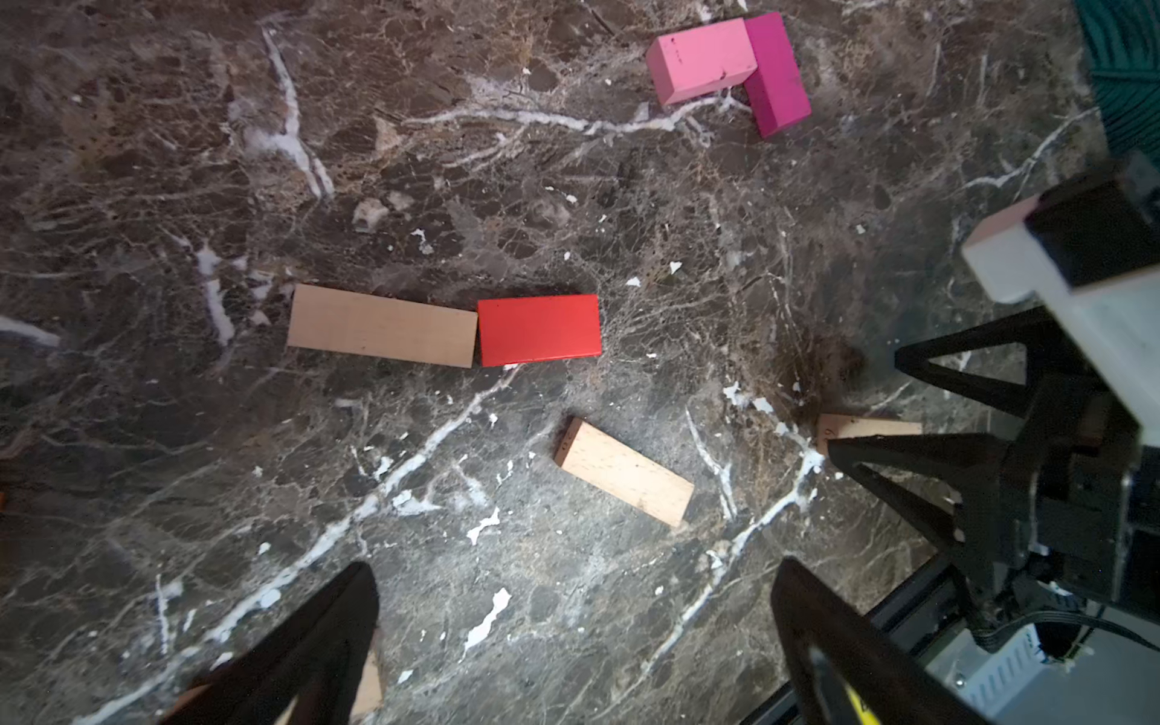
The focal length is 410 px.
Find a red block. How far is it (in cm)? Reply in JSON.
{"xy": [539, 329], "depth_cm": 19.8}
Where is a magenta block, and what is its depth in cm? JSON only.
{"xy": [778, 74], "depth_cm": 24.3}
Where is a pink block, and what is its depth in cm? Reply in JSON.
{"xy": [699, 58], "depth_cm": 22.7}
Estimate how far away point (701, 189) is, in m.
0.243
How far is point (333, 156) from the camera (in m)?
0.186
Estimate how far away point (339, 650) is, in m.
0.082
